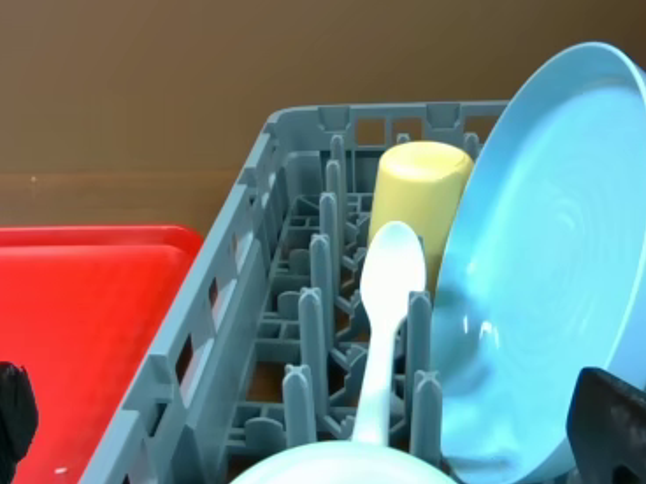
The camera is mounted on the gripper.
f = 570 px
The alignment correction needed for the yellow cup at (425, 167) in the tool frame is 7.2 cm right and 5.5 cm down.
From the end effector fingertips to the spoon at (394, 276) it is 19.5 cm.
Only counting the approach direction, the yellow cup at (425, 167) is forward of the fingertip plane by 22.7 cm.
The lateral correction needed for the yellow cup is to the right.
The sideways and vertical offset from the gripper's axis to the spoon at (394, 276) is 4.7 cm right and 8.8 cm down.
